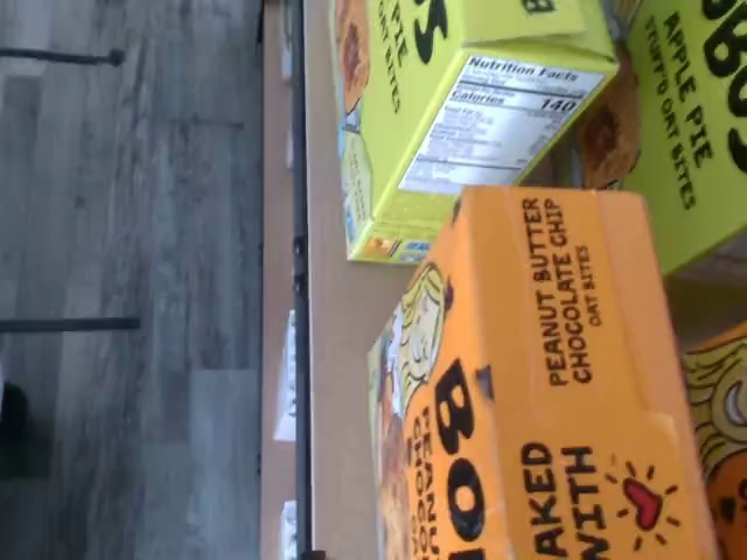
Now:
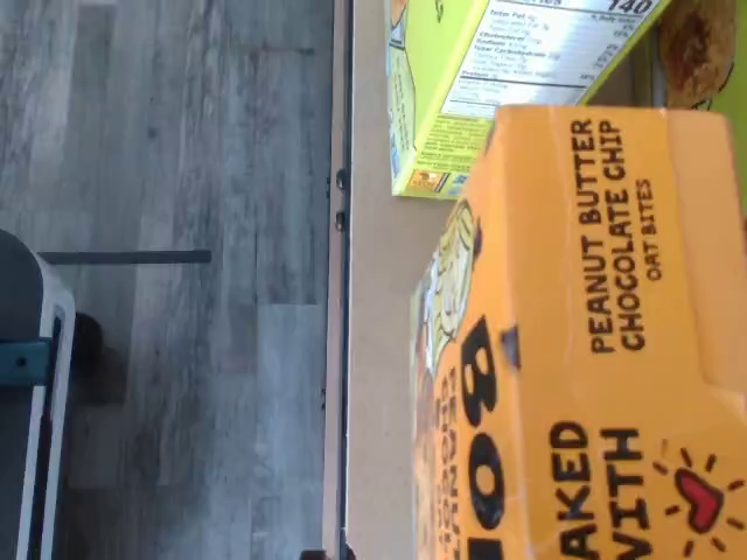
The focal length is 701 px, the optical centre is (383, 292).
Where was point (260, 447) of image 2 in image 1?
[193, 517]
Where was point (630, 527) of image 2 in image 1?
[590, 528]
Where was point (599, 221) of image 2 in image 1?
[549, 279]
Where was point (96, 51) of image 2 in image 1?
[23, 121]
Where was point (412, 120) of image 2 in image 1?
[369, 194]
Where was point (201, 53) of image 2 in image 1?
[131, 124]
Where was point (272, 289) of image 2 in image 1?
[204, 355]
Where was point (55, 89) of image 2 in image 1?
out of view
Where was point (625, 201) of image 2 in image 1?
[568, 263]
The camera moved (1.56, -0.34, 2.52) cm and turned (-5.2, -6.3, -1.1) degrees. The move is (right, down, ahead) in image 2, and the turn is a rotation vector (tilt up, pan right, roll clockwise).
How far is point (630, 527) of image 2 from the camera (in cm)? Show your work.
In image 1: (590, 528)
Lens distortion: small
With the camera's turn undone = (590, 528) rotated by (5.2, 6.3, 1.1) degrees = (666, 471)
Disparity in y = 471 - 527 = -56 px
Pixels from centre = 471 - 292 = 179 px
Depth = (focal length * move down - pixels from centre * move ahead) / disparity = (701 * (-0.34) - 179 * 2.52) / (-56) = (-238.34 - 451.08) / (-56) = -689.42 / (-56) = 12.3 cm
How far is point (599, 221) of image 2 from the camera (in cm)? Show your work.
In image 1: (549, 279)
Lens distortion: small
With the camera's turn undone = (549, 279) rotated by (5.2, 6.3, 1.1) degrees = (635, 218)
Disparity in x = 635 - 599 = 36 px
Pixels from centre = 635 - 383 = 252 px
Depth = (focal length * move right - pixels from centre * move ahead) / disparity = (701 * 1.56 - 252 * 2.52) / 36 = (1093.56 - 635.04) / 36 = 458.52 / 36 = 12.7 cm
